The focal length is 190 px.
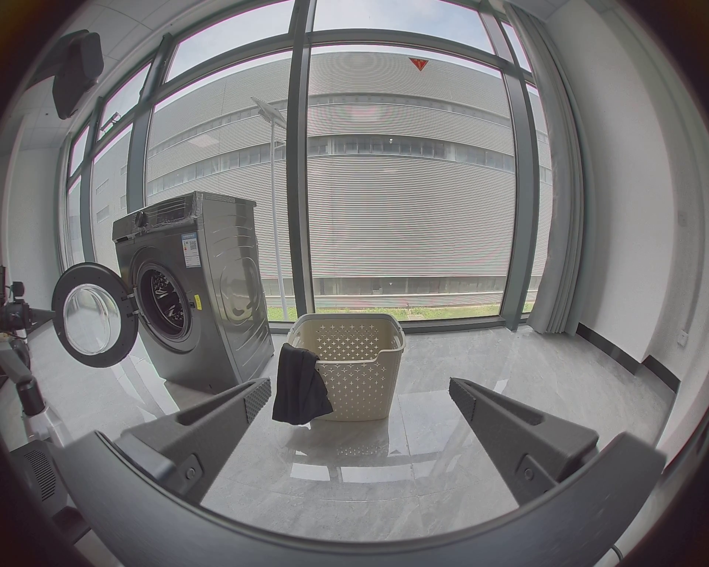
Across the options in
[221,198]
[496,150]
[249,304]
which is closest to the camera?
[221,198]

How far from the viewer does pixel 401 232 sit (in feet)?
3.63

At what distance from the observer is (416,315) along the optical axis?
1.30 metres

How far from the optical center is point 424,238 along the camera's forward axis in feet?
3.68

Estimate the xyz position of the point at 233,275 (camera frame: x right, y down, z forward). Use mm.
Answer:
(-473, -32, 673)

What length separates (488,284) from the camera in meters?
1.23

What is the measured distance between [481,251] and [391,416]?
113.6 centimetres

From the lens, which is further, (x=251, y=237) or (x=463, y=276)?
(x=463, y=276)

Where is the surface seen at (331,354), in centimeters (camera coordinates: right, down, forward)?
(-10.2, 30.8, 80.0)

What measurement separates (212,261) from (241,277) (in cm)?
19.6

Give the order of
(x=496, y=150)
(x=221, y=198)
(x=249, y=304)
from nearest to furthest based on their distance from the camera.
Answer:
(x=221, y=198) → (x=249, y=304) → (x=496, y=150)

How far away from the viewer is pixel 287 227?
1.09 m

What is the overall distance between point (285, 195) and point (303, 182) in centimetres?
15.6

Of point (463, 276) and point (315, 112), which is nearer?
point (315, 112)

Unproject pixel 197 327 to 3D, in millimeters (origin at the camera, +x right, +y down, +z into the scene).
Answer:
(-578, 161, 573)

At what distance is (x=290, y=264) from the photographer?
115.1 centimetres

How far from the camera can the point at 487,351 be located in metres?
0.99

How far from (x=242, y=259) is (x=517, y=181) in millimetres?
1701

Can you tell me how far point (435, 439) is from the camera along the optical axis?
0.54 metres

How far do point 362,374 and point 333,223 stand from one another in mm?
836

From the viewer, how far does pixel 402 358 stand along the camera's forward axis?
1.01 m

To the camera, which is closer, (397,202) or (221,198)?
(221,198)

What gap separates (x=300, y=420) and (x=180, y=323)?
1.954ft
